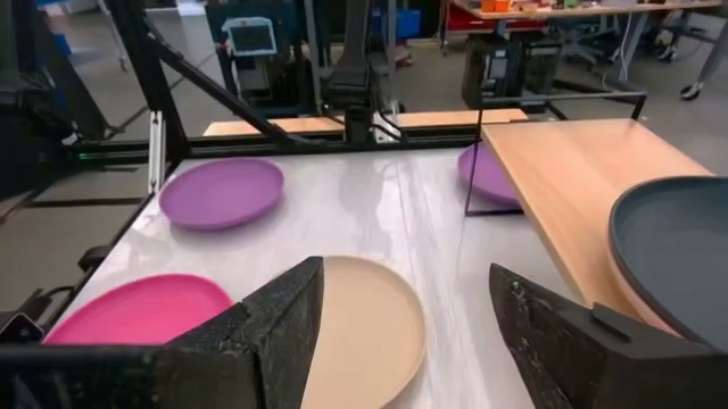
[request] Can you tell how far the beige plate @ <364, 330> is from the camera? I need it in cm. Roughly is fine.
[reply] 40
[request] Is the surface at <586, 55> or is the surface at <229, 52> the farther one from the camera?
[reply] surface at <586, 55>
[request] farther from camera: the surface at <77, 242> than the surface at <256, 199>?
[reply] Yep
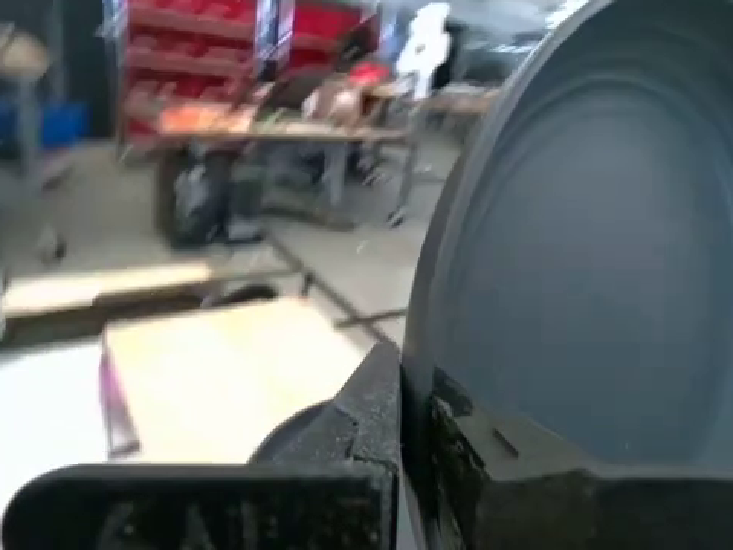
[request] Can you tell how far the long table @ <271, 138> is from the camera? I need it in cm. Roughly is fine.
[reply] 289
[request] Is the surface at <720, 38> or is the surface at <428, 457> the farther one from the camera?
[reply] surface at <720, 38>
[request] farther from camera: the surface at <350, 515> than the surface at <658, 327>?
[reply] Nope
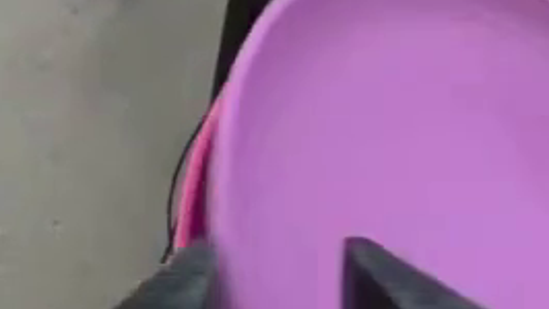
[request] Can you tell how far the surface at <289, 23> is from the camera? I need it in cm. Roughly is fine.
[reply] 15
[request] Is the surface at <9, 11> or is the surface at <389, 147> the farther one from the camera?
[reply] surface at <9, 11>
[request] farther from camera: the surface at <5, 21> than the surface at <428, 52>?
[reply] Yep
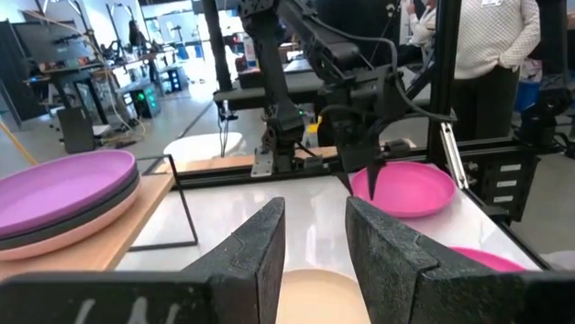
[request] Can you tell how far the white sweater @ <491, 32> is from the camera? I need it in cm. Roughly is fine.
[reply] 133
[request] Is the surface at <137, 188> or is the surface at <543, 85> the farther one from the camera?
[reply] surface at <543, 85>
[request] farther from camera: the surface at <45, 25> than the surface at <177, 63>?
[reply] Nope
